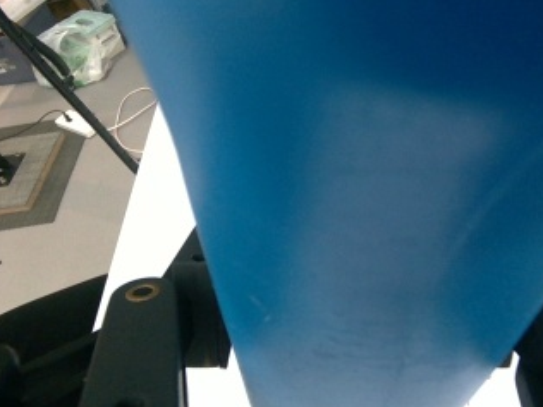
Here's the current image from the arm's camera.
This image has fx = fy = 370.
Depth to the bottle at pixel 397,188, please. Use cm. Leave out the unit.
4.1
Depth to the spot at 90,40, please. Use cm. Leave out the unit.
200.3
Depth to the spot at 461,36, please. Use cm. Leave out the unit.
3.0
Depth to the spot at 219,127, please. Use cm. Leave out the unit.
4.1
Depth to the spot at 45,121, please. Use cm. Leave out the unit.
181.9
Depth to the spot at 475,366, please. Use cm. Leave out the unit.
7.1
